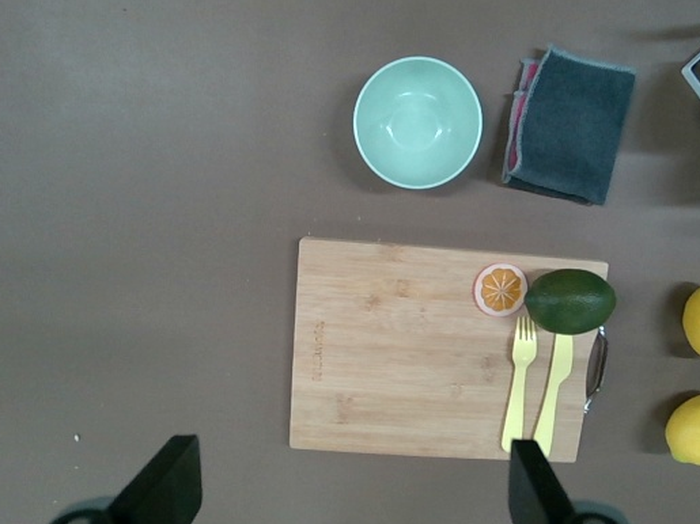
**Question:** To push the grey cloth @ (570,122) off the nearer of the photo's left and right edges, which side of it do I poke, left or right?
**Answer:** left

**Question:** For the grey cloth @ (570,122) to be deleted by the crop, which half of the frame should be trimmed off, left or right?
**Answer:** right

